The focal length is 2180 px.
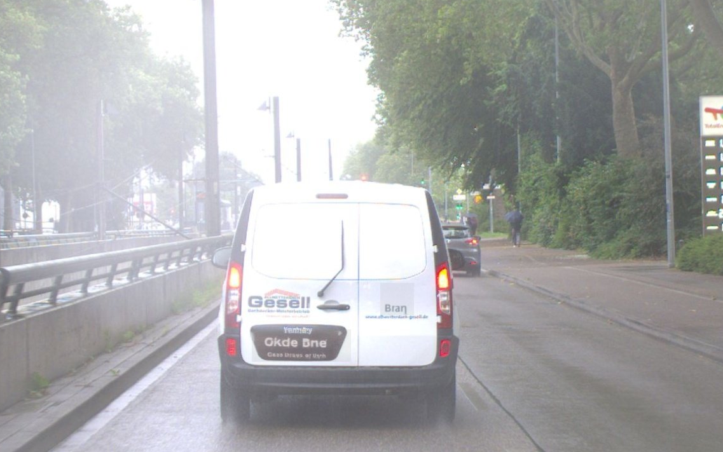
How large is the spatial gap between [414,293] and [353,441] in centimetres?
110

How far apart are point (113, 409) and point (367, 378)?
2.53 m

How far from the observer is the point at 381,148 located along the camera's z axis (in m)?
15.0

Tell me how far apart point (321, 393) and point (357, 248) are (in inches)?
40.1

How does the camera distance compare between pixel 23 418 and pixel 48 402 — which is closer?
pixel 23 418

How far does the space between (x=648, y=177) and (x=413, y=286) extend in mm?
57756

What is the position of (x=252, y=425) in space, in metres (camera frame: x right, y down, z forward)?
(-0.75, 1.37, 15.04)

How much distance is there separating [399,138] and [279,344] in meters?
1.63

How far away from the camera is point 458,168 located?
1497 cm

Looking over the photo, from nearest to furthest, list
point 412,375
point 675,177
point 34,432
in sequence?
point 34,432 < point 412,375 < point 675,177

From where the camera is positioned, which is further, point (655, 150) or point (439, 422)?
point (655, 150)

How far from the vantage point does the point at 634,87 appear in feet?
240

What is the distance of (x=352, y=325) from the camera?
14996 millimetres

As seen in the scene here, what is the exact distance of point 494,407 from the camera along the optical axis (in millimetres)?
17410

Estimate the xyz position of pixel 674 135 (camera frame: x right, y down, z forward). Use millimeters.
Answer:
(9645, -2781, 67178)

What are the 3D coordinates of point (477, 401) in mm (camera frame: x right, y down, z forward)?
(976, 1475, 18406)

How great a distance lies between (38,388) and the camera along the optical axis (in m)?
16.4

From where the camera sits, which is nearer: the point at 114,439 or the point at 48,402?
the point at 114,439

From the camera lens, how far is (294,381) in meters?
15.0

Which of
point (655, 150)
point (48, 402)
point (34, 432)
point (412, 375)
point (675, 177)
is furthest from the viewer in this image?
point (655, 150)

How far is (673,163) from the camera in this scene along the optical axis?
64.7m

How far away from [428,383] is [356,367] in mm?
507

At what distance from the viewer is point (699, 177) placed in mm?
64791
